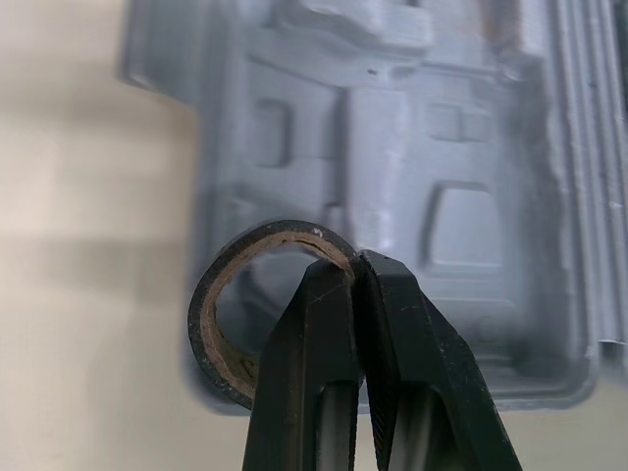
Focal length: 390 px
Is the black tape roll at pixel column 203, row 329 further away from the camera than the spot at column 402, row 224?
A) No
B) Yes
A)
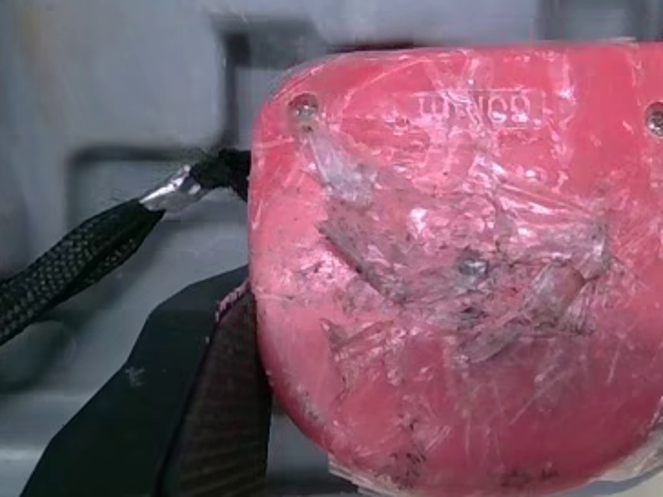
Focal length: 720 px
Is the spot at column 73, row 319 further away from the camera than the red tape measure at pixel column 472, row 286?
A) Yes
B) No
A)
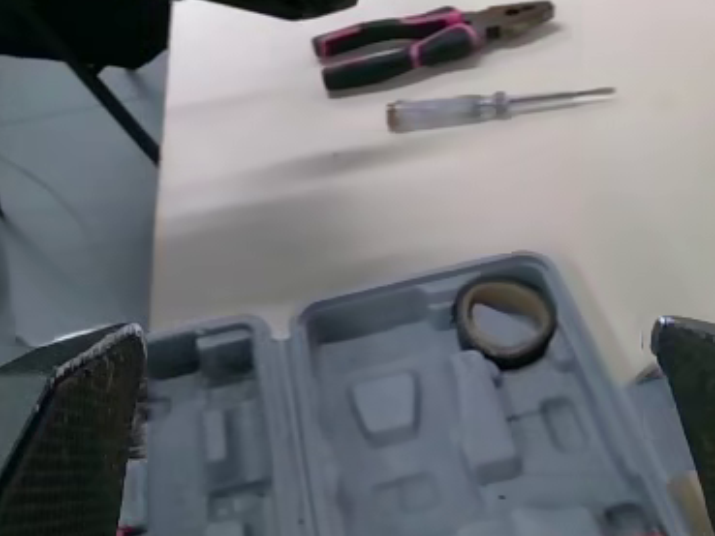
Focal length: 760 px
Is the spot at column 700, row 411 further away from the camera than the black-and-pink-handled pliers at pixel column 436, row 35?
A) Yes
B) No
B)
